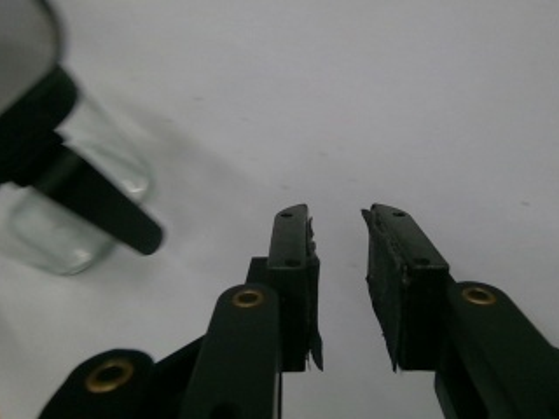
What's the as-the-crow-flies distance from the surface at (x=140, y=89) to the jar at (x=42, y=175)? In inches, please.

5.8 inches

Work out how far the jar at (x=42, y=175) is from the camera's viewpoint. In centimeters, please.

12.5 centimeters

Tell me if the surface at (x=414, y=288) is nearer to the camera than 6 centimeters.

no

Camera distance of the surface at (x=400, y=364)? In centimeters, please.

7.7 centimeters

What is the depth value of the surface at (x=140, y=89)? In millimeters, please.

256 millimeters

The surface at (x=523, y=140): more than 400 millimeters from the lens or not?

no

